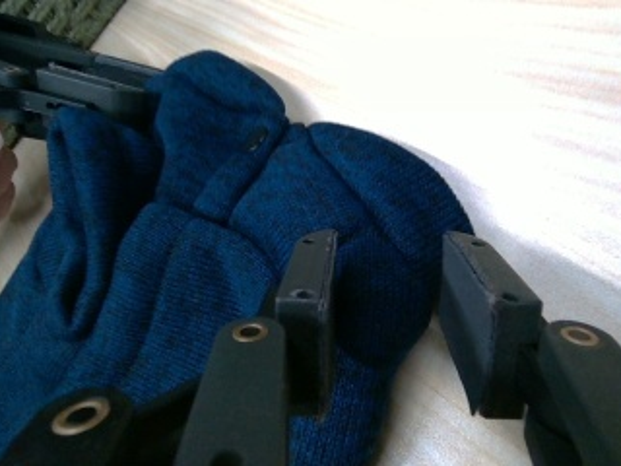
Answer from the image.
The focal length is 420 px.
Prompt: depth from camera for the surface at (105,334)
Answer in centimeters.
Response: 13.2 cm.

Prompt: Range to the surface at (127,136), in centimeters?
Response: Looks like 17.4 cm.

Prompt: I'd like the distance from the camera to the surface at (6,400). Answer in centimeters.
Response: Close to 18.0 cm.

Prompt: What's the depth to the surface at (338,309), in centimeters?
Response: I'd estimate 9.4 cm.

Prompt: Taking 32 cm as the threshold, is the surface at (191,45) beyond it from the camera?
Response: No.

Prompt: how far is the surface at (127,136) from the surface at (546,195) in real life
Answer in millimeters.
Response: About 154 mm, straight-line.

